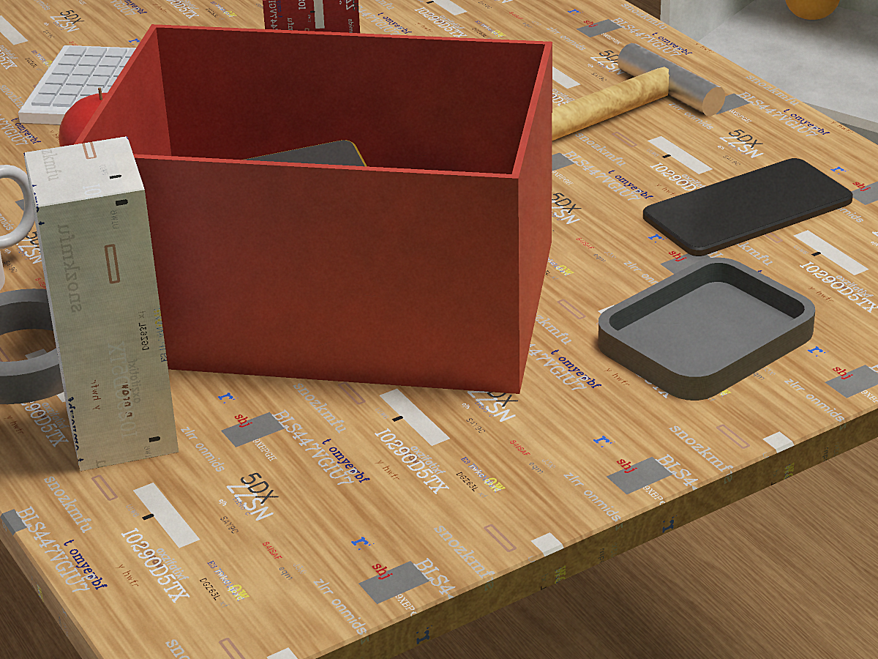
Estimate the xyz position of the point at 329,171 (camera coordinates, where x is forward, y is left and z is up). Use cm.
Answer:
(125.8, 7.1, 10.2)

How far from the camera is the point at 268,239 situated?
4.250ft

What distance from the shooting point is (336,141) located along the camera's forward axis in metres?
1.418

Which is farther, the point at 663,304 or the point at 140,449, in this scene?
the point at 663,304

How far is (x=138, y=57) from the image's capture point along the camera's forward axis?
55.29 inches

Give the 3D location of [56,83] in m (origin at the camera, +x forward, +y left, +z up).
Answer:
(1.710, 0.337, 0.217)

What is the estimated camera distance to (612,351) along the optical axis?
1.360 m

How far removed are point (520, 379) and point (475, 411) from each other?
0.041 m

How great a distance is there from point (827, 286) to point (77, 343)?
1.831 feet

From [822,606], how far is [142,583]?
1223mm

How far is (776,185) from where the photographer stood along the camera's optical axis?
1.543m

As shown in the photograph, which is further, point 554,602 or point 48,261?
point 554,602

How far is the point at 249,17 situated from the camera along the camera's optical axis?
1.850 metres

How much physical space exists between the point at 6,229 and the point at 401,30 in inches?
18.19

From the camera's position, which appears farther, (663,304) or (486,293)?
(663,304)

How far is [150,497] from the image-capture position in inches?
49.29

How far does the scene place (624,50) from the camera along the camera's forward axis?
1.715m
